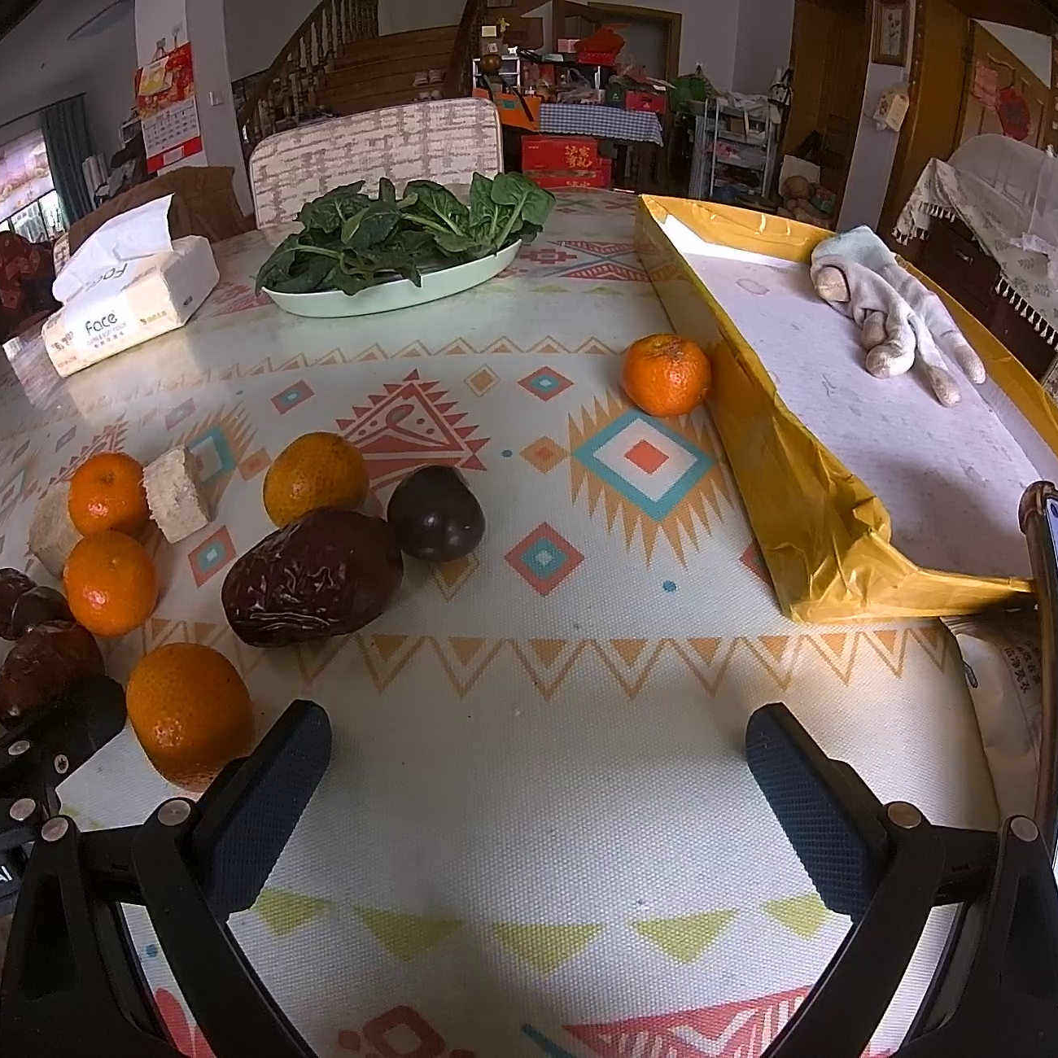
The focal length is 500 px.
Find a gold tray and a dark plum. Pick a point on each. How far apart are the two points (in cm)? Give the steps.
Gold tray: pixel (814, 496), depth ≈ 11.0 cm
Dark plum: pixel (435, 512), depth ≈ 12.8 cm
Offset in the image plane ≈ 9.6 cm
Depth offset = 12.8 - 11.0 = 1.8 cm
Total distance = √(offset in the image plane² + depth offset²) = √(9.6² + 1.8²) = 9.8 cm
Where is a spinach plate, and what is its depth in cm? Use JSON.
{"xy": [400, 285], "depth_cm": 22.2}
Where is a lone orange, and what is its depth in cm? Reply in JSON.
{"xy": [666, 375], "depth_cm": 16.1}
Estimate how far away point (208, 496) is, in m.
0.162
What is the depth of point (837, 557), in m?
0.102
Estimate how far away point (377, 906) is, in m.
0.088
